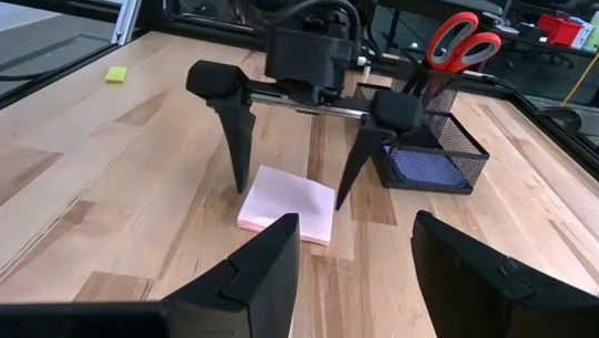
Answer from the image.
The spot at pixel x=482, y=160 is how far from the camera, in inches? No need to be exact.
Around 14in.
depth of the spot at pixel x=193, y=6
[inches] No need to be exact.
Around 30in.
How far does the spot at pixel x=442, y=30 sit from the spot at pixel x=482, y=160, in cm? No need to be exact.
Around 14cm.
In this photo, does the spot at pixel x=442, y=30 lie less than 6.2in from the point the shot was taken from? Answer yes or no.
No.
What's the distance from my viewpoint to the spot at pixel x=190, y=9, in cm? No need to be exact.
Around 75cm.
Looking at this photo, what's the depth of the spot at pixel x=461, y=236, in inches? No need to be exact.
Around 3in.
